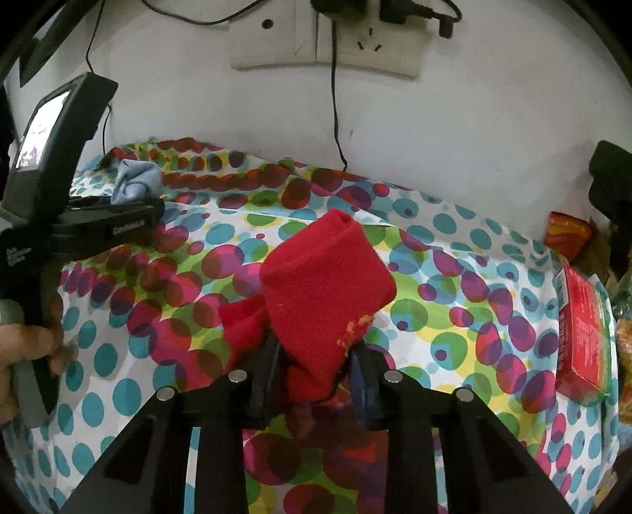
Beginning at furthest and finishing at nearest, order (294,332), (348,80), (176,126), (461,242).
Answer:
(176,126) > (461,242) > (348,80) > (294,332)

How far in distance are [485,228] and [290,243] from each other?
0.671 ft

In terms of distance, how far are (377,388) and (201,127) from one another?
11.78 inches

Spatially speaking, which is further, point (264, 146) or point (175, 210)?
point (264, 146)

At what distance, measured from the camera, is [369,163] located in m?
0.213

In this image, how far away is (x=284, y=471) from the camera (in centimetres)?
8.3

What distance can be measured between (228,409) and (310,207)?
6.55 inches

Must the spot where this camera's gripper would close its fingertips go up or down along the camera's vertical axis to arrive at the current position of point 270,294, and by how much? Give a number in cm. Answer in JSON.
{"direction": "up", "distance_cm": 2.6}

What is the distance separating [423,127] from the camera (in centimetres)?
17.0

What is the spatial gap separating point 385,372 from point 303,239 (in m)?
0.060

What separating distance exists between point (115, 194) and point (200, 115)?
0.447 ft

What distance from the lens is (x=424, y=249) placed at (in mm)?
163

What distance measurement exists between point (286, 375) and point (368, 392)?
0.040 meters

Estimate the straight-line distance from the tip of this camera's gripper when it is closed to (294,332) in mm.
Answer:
42

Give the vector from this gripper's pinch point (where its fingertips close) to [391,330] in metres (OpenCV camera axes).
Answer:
(0.043, 0.000, 0.003)

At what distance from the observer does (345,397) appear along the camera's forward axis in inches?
4.29

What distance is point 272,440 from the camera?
0.308 feet

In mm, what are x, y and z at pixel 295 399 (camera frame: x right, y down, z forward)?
(-9, 60, 98)

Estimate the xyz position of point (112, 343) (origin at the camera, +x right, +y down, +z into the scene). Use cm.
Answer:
(-13.9, 5.2, 11.7)

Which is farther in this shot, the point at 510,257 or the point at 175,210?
the point at 175,210

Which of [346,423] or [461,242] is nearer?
[346,423]

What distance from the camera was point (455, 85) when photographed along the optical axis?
130 mm

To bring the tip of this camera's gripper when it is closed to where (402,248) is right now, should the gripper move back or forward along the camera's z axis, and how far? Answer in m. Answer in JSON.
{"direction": "forward", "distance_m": 0.038}

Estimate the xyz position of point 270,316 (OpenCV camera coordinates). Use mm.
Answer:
(-17, 19, 91)

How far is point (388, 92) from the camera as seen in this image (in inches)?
6.18

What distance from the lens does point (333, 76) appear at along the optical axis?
6.13 inches

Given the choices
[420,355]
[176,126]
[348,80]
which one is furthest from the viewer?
[176,126]
